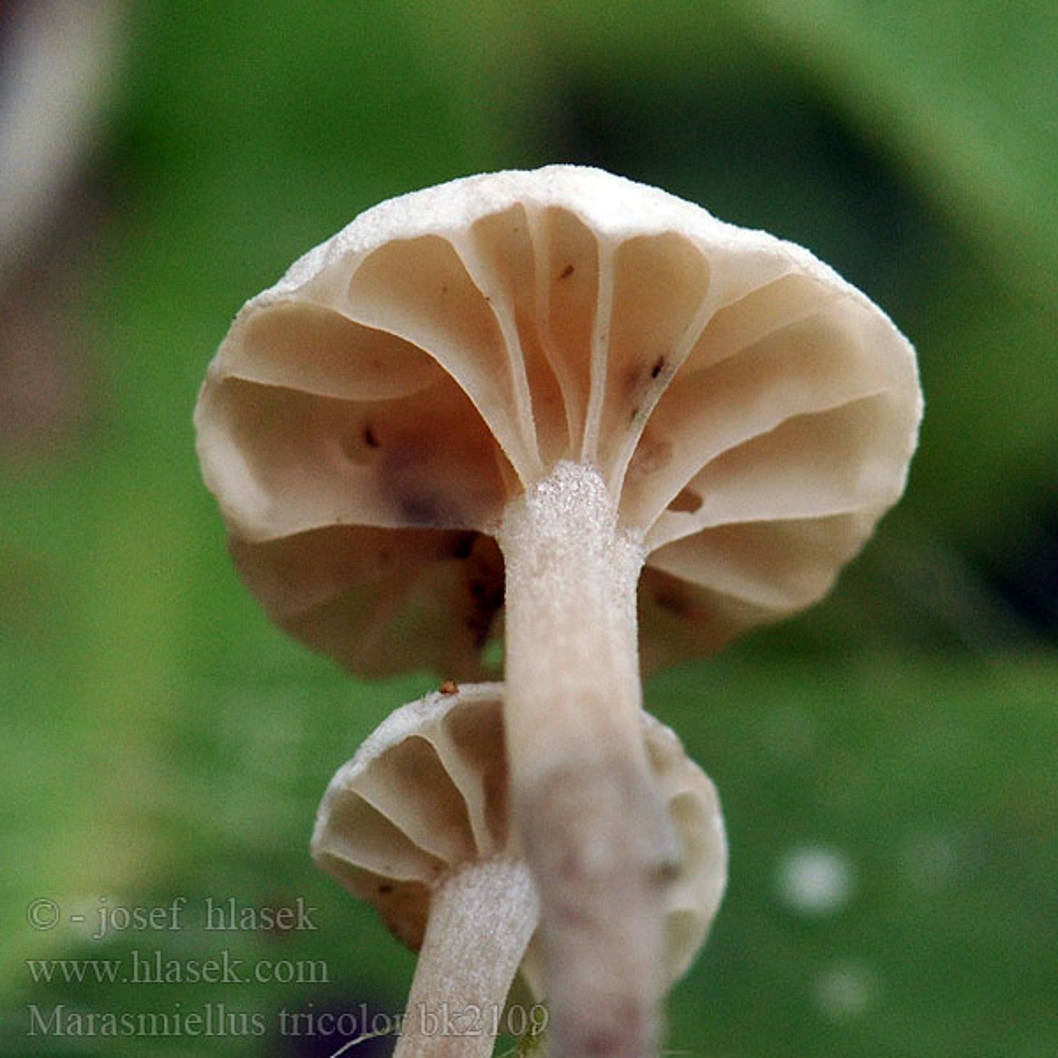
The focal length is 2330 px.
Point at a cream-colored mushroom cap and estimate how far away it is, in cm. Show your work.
Location: (540, 383)
Edges: (201, 436), (916, 388)
Span in the image = √((916 - 201)² + (436 - 388)²) = 717 px
Physical span ≈ 1.2 cm
Depth = focal length · physical span / span in the image = 2330 · 1.2 / 717 = 3.9 cm
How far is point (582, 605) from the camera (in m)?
0.036
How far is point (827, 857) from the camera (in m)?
0.049
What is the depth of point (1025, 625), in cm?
5.8
